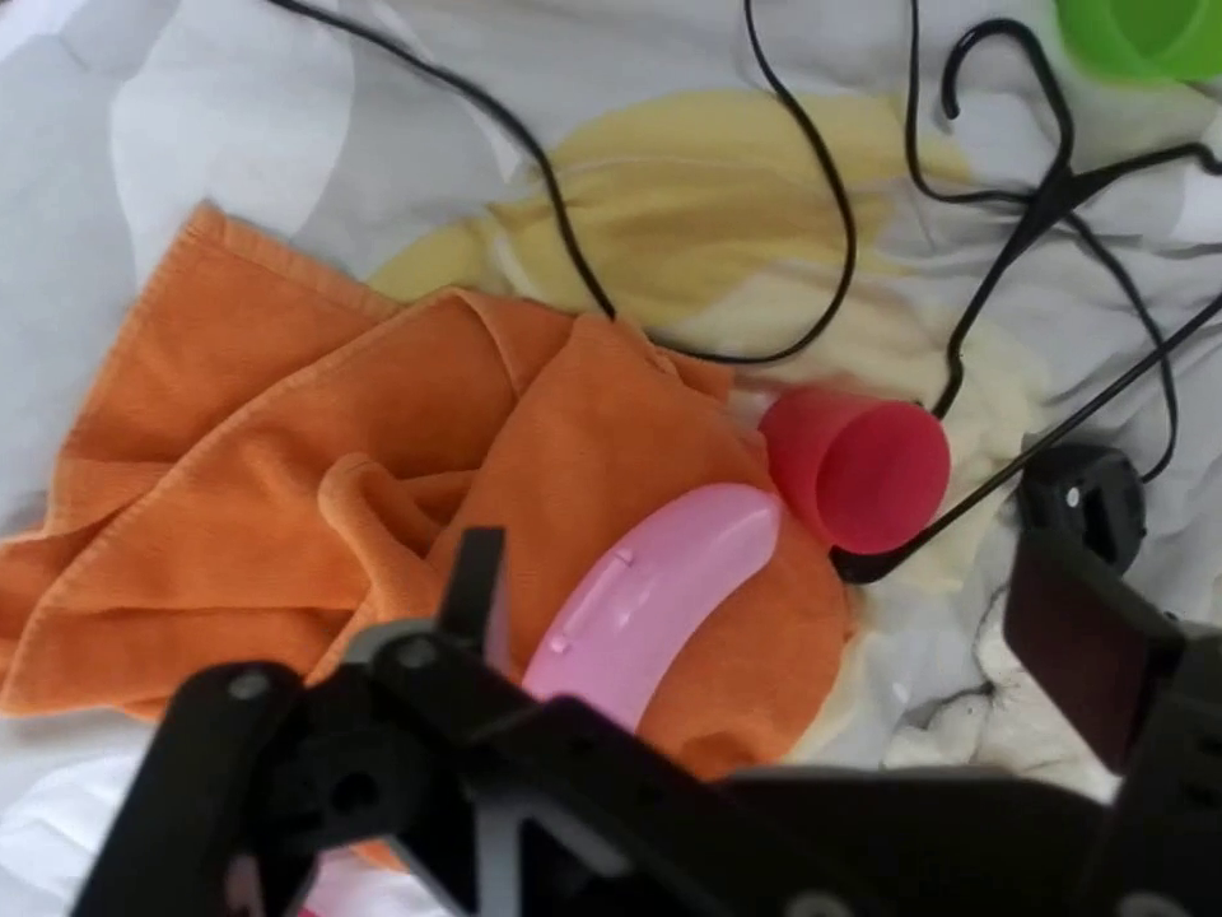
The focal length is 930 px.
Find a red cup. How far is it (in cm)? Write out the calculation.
Location: (858, 443)
Edge pixels: (769, 457), (945, 489)
Apparent size = sqrt((945 - 769)**2 + (489 - 457)**2) = 179 px
True size ~ 8.7 cm
Distance from the camera = focal length * true size / apparent size = 930 * 8.7 / 179 = 45.2 cm
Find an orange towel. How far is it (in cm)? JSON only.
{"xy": [321, 424], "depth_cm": 43.0}
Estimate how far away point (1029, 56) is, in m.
0.473
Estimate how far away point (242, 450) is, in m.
0.426
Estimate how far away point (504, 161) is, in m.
0.433
